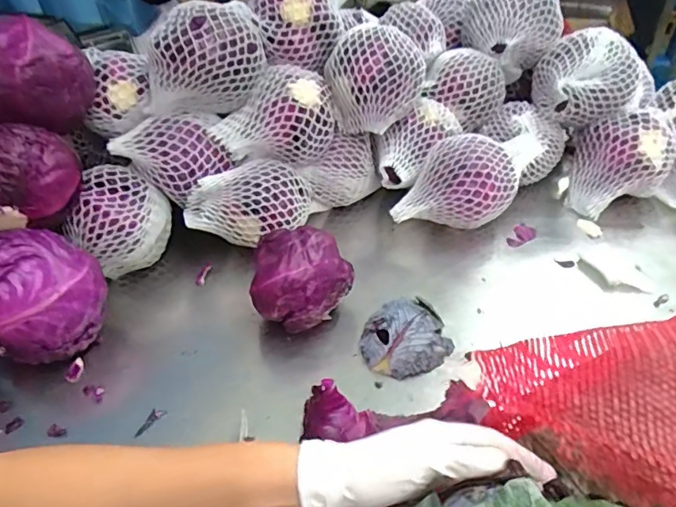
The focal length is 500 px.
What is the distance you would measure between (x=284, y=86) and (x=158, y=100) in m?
0.156

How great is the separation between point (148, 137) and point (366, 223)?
0.313 m

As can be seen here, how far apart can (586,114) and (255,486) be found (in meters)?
0.644

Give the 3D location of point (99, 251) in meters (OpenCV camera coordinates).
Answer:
(-0.282, -0.002, 0.595)

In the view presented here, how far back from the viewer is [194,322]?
0.637m

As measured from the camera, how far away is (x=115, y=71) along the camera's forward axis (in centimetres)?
62.8

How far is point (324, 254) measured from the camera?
0.510 metres

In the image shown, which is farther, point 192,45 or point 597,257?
point 597,257

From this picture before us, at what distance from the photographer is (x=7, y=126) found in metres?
0.520

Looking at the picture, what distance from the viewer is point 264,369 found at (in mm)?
526

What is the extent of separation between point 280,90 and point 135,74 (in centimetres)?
19.1

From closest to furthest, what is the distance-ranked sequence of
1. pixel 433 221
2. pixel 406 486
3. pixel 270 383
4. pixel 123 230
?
pixel 406 486 → pixel 270 383 → pixel 123 230 → pixel 433 221

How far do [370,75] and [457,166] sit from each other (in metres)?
0.158

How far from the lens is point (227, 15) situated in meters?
0.587

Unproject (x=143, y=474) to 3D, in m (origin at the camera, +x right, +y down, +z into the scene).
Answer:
(-0.121, 0.137, 0.314)

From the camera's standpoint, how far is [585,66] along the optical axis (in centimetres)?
65.9

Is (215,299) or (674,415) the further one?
(215,299)

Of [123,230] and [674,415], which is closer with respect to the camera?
[674,415]

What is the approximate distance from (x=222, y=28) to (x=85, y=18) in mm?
1192

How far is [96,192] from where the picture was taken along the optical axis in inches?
23.42

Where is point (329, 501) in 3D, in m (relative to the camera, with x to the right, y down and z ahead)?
(-0.005, 0.148, 0.301)

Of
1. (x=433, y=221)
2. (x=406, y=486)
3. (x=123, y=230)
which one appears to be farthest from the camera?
(x=433, y=221)

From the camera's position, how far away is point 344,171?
686mm
